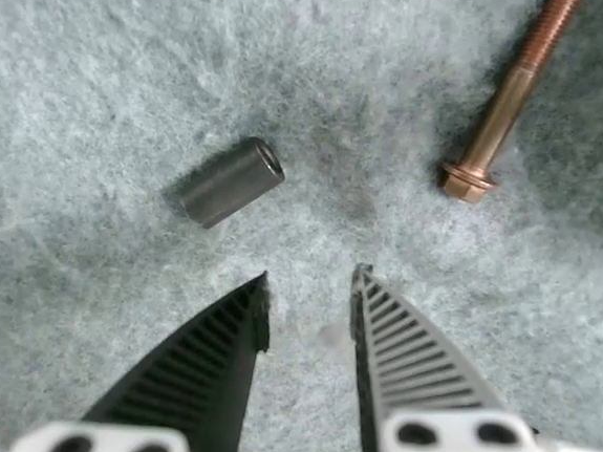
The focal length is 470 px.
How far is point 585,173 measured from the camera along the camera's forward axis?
0.585 ft

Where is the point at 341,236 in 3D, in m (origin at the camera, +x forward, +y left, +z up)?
(0.189, -0.016, -0.004)

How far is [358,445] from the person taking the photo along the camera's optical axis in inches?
9.88

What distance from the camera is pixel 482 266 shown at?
0.652ft

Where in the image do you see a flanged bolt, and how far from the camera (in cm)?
(510, 99), 15.6 cm

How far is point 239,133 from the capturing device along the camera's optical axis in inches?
6.58

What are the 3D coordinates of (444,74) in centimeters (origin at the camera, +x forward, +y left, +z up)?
(15.9, -4.8, 5.1)

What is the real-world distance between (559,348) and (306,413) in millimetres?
123

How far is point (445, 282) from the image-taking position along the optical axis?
20.2 centimetres

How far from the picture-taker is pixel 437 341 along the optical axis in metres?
0.098

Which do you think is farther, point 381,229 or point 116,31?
point 381,229

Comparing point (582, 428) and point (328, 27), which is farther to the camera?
point (582, 428)

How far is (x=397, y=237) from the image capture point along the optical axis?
191 millimetres

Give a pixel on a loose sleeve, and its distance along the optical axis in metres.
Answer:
[233,181], 0.164 metres

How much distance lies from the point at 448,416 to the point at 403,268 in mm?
126

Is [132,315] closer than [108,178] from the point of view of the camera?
No

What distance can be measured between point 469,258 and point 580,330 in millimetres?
68

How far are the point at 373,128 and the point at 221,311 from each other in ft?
0.289

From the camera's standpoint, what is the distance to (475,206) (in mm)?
185
